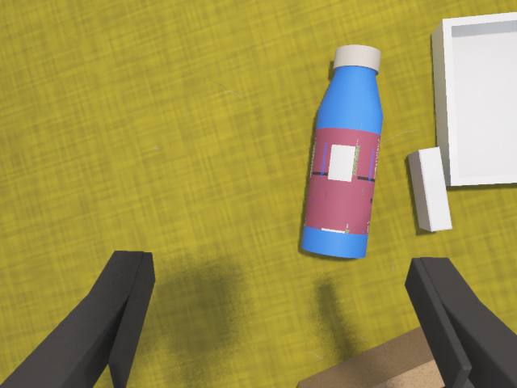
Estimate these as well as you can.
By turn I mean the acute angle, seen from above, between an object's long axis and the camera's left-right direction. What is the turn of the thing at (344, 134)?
83°
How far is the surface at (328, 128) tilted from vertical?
51°
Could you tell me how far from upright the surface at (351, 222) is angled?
67°
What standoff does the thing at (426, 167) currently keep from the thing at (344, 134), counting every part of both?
2.3cm
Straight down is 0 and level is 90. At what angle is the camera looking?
8°
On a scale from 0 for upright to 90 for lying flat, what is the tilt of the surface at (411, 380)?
90°
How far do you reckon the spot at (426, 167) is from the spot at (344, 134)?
5.6cm
